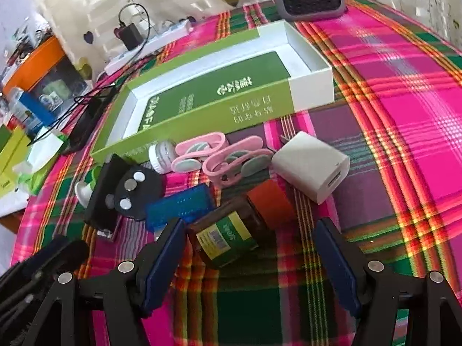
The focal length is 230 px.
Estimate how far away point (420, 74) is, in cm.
17.2
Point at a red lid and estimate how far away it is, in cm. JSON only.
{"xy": [267, 197], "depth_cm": 12.4}
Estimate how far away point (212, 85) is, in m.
0.25
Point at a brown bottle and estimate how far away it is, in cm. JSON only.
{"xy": [242, 224], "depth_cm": 11.9}
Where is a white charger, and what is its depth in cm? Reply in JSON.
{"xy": [310, 164], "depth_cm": 13.1}
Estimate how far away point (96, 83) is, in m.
0.52
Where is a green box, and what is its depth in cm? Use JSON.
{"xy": [249, 78], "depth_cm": 23.9}
